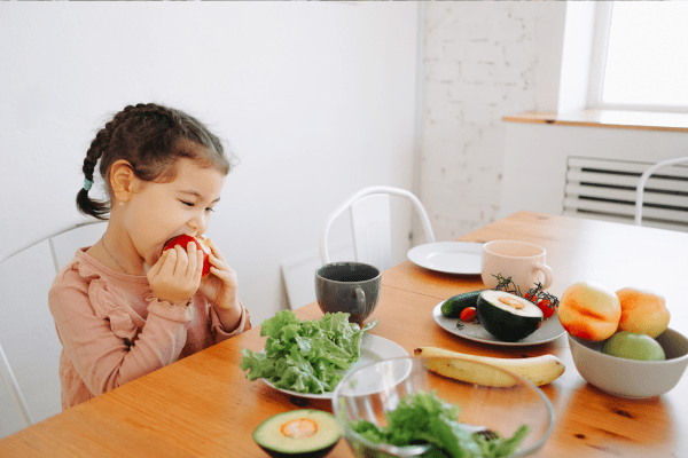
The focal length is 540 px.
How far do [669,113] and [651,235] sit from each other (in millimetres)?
1514

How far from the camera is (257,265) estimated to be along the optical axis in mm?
2271

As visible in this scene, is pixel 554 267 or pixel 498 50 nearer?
pixel 554 267

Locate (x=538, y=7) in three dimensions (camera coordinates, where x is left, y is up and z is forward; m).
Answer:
(-0.94, 1.07, 2.61)

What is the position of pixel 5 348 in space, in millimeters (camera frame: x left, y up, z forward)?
(960, -340, 1528)

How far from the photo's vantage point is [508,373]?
0.54 meters

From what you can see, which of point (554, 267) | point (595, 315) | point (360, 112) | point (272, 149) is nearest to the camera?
point (595, 315)

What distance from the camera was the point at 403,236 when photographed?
316 cm

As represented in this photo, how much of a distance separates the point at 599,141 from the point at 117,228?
212 centimetres

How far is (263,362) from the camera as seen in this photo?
2.36 feet

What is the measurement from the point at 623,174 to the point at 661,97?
0.58m

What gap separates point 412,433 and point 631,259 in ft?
3.32

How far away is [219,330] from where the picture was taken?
108 cm

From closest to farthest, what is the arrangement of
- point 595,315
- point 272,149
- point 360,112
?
point 595,315 < point 272,149 < point 360,112

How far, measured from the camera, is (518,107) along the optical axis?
2781 millimetres

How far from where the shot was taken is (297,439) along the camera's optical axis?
55 cm

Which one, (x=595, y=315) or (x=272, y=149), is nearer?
(x=595, y=315)

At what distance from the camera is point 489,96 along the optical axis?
9.32 feet

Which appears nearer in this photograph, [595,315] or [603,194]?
[595,315]

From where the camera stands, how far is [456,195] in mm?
3066

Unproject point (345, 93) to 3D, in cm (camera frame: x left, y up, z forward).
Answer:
(-1, 65, 257)

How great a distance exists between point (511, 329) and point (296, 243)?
1716 mm

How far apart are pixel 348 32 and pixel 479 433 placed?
2267 millimetres
